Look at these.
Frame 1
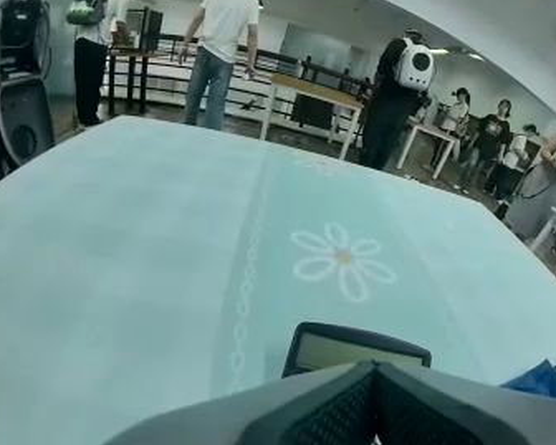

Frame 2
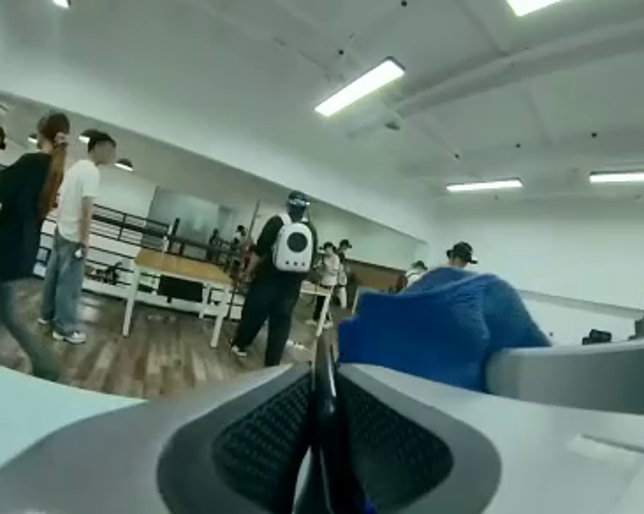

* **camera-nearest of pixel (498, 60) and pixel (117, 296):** pixel (498, 60)
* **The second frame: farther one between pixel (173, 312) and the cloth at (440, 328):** pixel (173, 312)
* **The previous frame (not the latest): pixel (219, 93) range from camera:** 218.1 cm
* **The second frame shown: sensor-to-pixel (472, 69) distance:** 215.3 cm
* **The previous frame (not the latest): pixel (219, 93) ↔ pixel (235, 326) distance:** 234.5 cm
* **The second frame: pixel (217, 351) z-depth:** 256.9 cm
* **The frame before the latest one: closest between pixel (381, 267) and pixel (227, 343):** pixel (227, 343)
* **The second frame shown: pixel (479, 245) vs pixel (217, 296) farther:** pixel (479, 245)
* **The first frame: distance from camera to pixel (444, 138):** 301.9 cm
